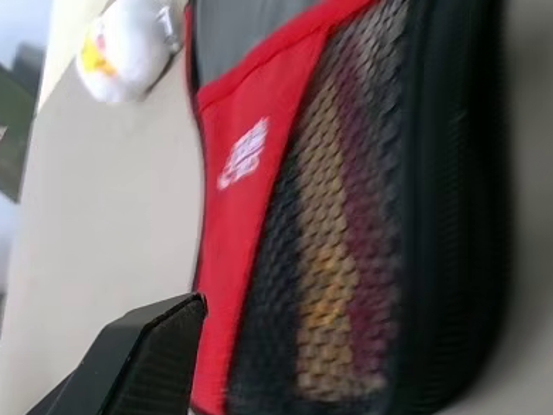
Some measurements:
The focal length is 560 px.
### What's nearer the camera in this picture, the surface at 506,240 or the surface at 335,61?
The surface at 506,240.

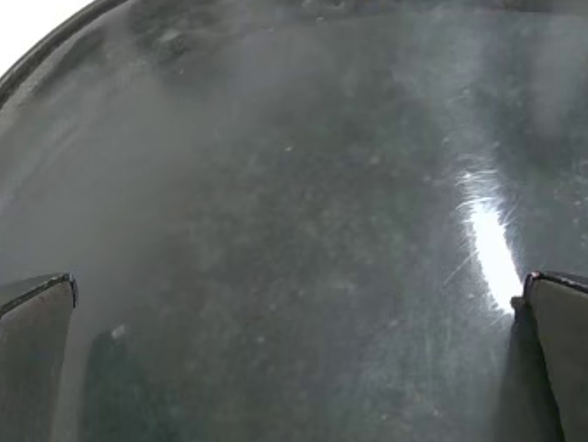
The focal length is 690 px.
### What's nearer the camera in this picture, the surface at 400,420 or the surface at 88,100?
The surface at 400,420.

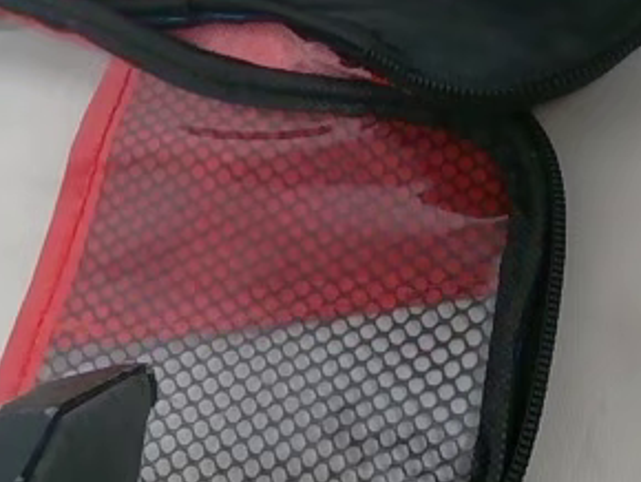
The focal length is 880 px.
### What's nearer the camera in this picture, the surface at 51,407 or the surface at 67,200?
The surface at 51,407.

